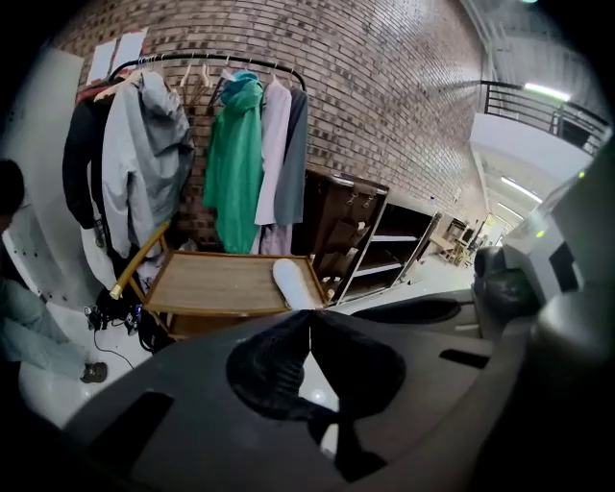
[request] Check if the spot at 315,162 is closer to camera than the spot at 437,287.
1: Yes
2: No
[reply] 1
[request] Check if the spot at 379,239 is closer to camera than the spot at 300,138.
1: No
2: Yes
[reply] 1
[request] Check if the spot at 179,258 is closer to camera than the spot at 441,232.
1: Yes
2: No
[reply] 1
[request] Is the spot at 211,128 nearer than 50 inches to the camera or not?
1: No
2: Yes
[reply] 2
